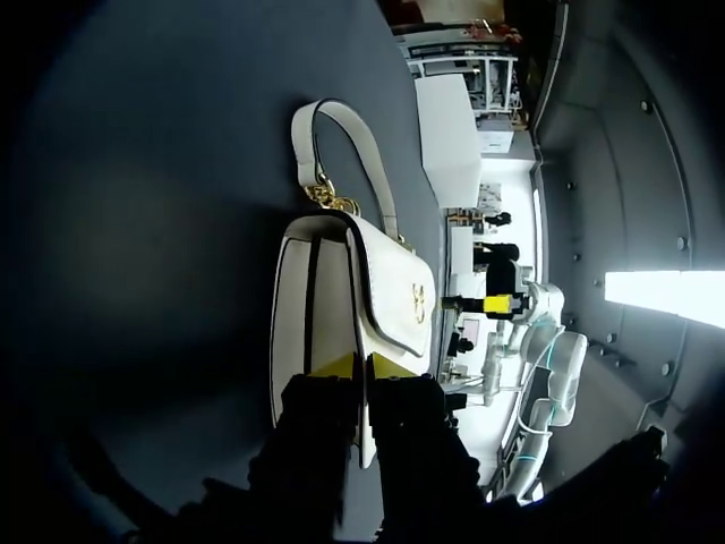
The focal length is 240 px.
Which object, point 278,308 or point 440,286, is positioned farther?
point 440,286

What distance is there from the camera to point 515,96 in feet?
7.999

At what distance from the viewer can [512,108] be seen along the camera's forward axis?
9.006ft

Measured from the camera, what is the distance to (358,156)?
0.219 meters

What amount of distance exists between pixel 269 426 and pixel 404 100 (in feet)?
1.864

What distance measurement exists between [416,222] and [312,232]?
36.5 centimetres

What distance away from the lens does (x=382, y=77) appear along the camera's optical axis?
0.941ft

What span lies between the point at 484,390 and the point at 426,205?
1922 mm

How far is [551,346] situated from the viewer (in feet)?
1.227

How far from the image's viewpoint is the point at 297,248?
133 mm

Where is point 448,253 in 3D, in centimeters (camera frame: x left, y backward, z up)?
(-49.8, -132.9, 9.8)

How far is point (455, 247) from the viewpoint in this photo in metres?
1.575

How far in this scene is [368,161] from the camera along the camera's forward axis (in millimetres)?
223

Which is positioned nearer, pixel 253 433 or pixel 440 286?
pixel 253 433

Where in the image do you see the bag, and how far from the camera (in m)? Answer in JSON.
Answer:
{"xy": [341, 285], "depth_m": 0.121}

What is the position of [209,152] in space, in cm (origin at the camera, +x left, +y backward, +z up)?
(6.8, -8.1, 5.2)

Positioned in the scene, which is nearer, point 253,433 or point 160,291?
point 160,291

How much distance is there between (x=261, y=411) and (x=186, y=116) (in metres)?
0.154
